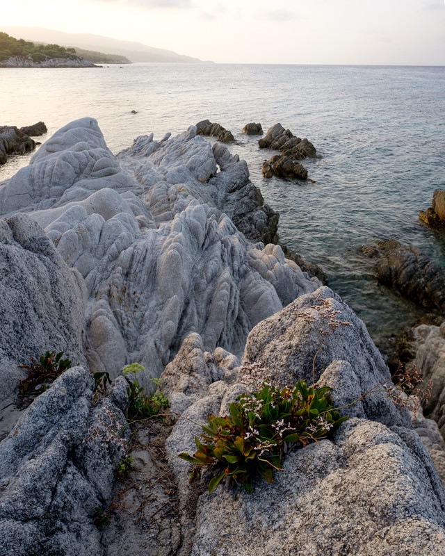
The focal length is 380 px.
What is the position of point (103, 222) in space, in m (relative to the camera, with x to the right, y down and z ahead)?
(-5.72, -2.68, 18.19)

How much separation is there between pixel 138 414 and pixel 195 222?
1360 cm

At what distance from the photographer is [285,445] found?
555 cm

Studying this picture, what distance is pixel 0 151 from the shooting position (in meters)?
54.0

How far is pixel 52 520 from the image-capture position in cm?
510

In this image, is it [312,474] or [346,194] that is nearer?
[312,474]

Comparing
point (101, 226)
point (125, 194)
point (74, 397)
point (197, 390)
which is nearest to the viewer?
point (74, 397)

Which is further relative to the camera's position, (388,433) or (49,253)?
(49,253)

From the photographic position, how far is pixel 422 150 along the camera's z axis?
65000mm

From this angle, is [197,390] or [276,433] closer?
[276,433]

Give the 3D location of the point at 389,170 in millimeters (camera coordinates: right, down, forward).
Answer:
(24215, -15621, 55156)

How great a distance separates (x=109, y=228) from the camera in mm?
17875

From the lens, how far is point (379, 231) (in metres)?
36.8

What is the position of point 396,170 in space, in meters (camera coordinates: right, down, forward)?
(25.23, -15.56, 54.94)

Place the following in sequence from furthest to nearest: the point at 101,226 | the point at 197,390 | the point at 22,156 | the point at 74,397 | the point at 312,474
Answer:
the point at 22,156, the point at 101,226, the point at 197,390, the point at 74,397, the point at 312,474

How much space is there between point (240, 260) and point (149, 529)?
15.7 metres

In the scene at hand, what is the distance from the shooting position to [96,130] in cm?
3231

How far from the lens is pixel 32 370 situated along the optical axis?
7.75 metres

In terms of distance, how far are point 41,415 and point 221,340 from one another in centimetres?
1082

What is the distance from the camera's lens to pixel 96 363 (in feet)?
42.2

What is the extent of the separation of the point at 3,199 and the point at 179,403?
2167 centimetres

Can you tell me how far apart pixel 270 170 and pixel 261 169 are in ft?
9.26

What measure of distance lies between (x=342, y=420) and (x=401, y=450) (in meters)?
0.98
